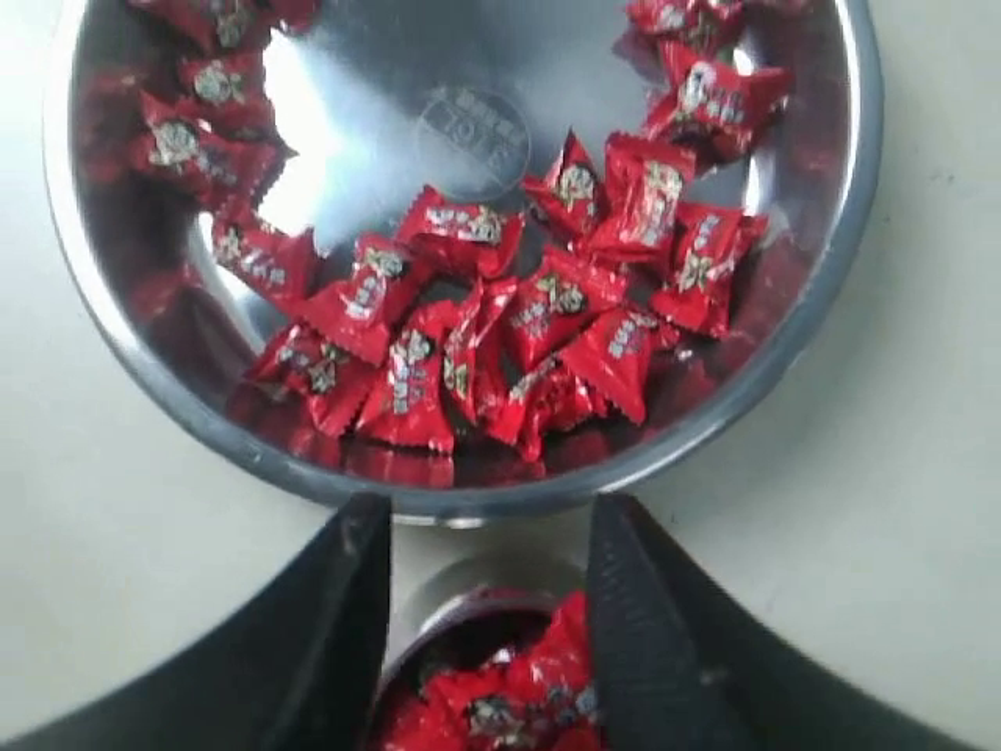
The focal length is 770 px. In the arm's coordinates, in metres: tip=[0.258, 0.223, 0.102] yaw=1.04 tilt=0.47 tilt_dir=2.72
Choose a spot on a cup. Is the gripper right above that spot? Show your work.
Cup: at (455, 628)
Spot straight below the gripper: (505, 500)
Offset right in the picture: about -0.008 m
Offset up in the picture: about -0.022 m
Picture right, in the arm's axes = (cos(yaw), sin(yaw)) = (cos(1.04), sin(1.04)) = (0.506, 0.862)
Picture up, in the arm's axes = (-sin(yaw), cos(yaw)) = (-0.862, 0.506)
Move = offset right * picture right + offset up * picture up = -0.008 * (0.506, 0.862) + (-0.022) * (-0.862, 0.506) = (0.015, -0.018) m
Goal = tip + move = (0.258, 0.223) + (0.015, -0.018) = (0.273, 0.205) m
Distance to move = sqrt(0.015^2 + (-0.018)^2) = 0.023 m
Lined up (within 0.02 m)? 0.023 >= 0.02, so no
